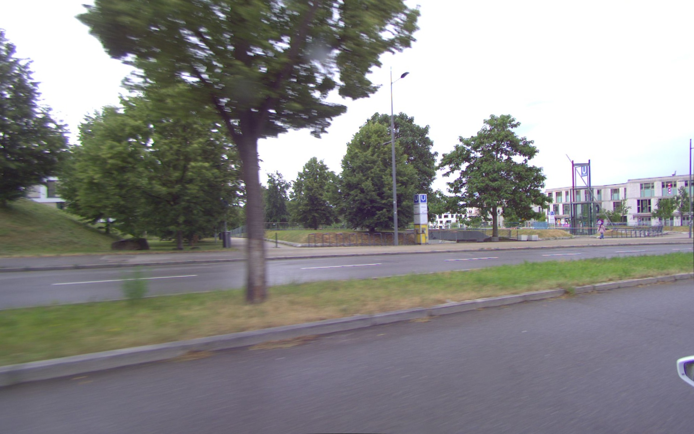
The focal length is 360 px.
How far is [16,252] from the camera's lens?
13.0m

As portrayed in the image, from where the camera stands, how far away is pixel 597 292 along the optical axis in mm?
7373

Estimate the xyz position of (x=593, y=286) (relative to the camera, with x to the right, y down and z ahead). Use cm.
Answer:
(541, 143, 788)

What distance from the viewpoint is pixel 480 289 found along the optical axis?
676 cm

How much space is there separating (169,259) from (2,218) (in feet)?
37.8

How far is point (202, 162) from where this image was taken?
48.2ft

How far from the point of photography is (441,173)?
32928 mm

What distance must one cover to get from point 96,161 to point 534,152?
103 ft

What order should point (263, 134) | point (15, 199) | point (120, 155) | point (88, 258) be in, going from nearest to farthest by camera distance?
point (263, 134) → point (88, 258) → point (120, 155) → point (15, 199)

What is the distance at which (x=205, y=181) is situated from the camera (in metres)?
16.9

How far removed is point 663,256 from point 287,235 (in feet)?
75.5

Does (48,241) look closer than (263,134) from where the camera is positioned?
No

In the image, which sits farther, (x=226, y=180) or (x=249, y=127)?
(x=226, y=180)

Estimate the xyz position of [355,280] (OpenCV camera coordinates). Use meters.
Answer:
(0.14, 1.28, 7.80)

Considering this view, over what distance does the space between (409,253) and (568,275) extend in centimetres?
828

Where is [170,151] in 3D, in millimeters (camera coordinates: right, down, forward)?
(-7587, -2765, 15069)

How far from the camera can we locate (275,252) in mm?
14718

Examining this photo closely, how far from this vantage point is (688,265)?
1089 cm

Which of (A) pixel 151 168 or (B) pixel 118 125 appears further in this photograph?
(A) pixel 151 168

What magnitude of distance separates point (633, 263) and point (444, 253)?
6879 millimetres

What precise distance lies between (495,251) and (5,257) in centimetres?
1930

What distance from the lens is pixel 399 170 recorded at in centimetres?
2770

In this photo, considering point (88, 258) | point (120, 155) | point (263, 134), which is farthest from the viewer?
point (120, 155)
